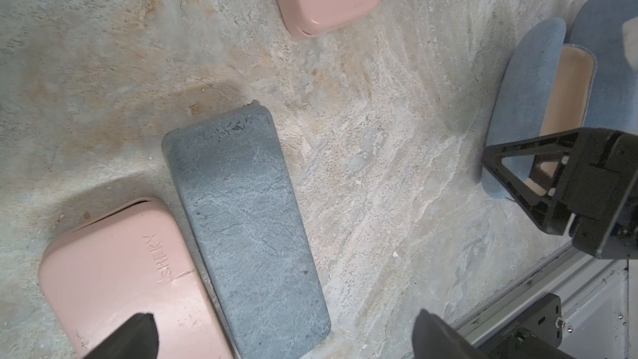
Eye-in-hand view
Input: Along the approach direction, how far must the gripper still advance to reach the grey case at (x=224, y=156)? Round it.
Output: 0.08 m ahead.
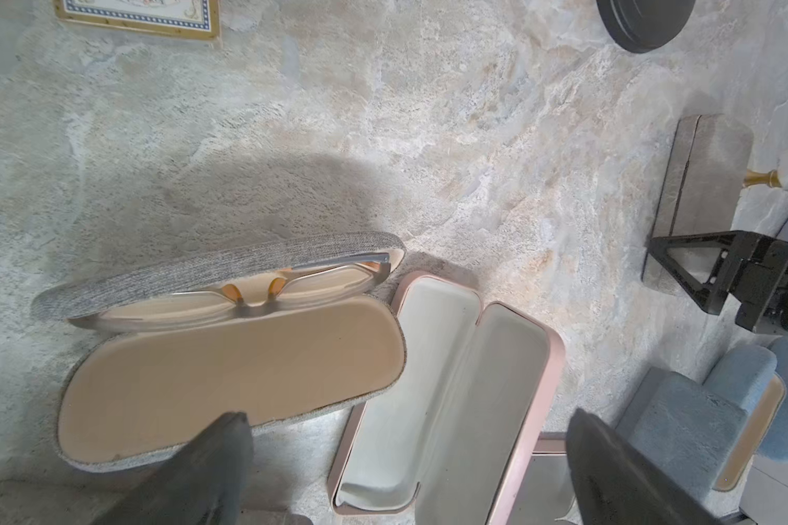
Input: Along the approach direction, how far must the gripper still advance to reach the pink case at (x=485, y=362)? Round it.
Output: 0.11 m ahead.
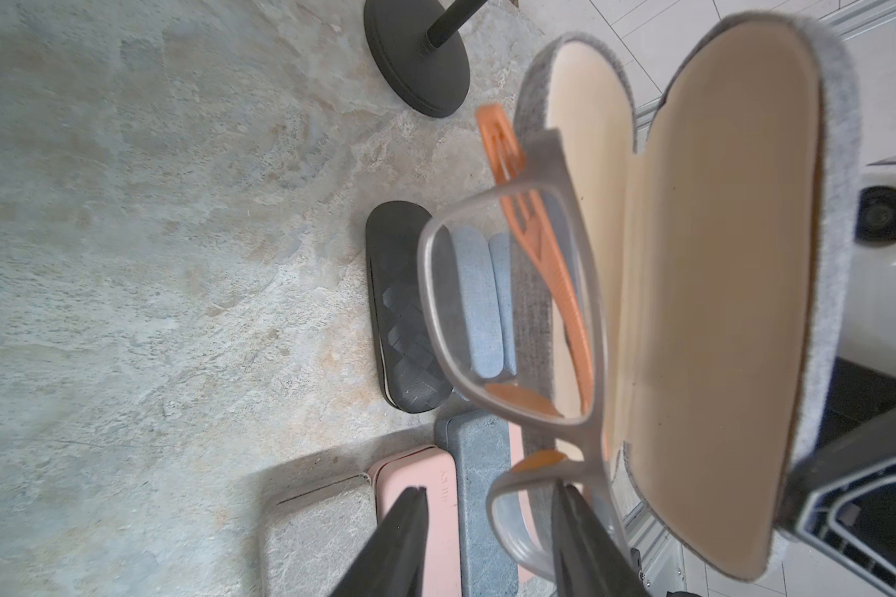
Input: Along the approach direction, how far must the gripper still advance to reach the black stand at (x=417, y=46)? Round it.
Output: 0.32 m ahead.
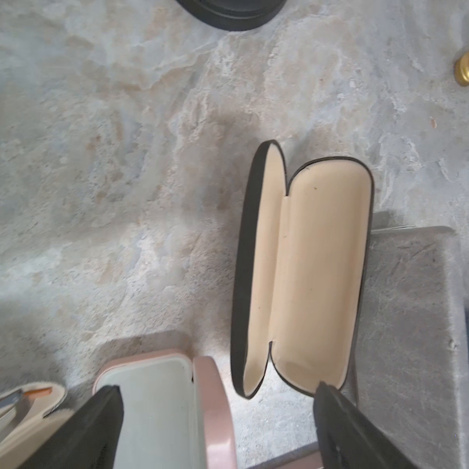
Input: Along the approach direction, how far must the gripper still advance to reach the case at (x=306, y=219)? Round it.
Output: 0.13 m ahead.
